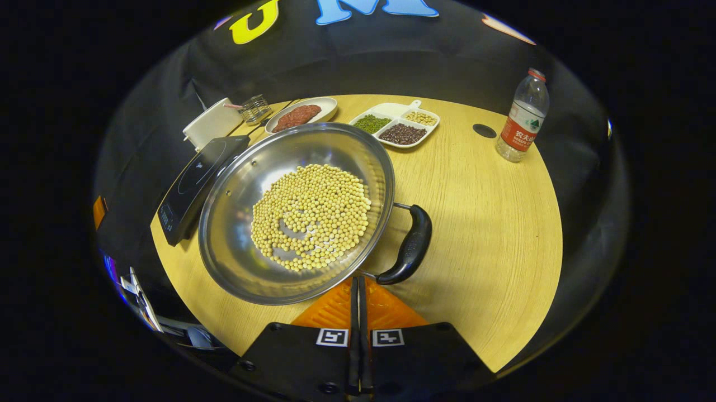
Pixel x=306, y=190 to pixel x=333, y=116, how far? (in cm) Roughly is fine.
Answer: 29 centimeters.
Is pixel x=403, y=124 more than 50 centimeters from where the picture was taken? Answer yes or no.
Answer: No.
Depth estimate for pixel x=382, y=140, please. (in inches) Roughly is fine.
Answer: 11 inches.
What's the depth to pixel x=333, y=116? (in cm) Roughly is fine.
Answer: 41 centimeters.
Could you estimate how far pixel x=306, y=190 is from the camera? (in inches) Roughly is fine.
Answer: 10 inches.
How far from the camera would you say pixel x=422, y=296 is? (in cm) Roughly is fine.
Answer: 16 centimeters.
